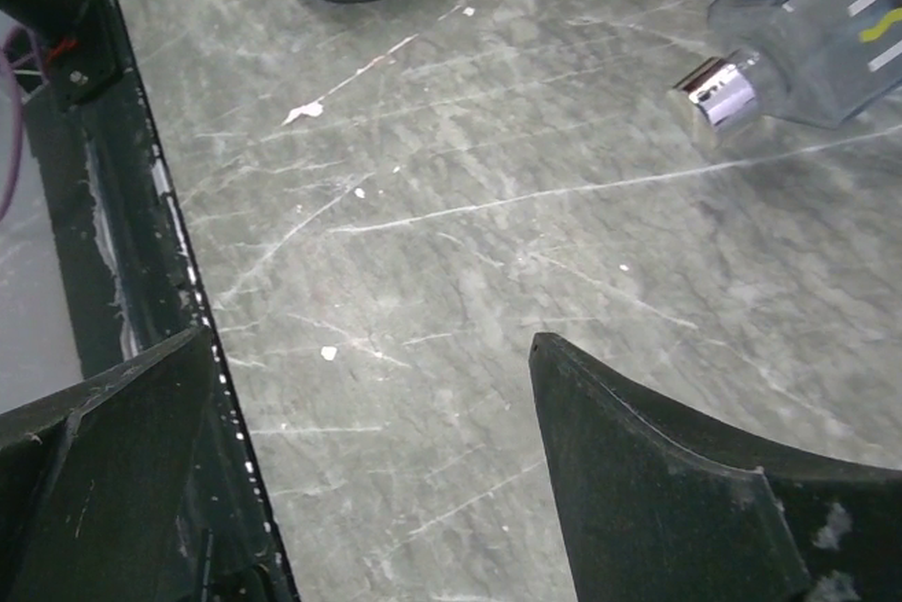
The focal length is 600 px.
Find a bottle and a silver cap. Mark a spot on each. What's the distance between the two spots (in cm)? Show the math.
Bottle: at (839, 15), depth ≈ 22.0 cm
Silver cap: at (713, 95), depth ≈ 24.5 cm
Gap in the image plane ≈ 4.1 cm
Depth gap = 24.5 - 22.0 = 2.5 cm
Distance = √(gap in the image plane² + depth gap²) = √(4.1² + 2.5²) = 4.8 cm
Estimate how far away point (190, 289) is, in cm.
43.2
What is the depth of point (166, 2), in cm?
52.2
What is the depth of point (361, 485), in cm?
34.9
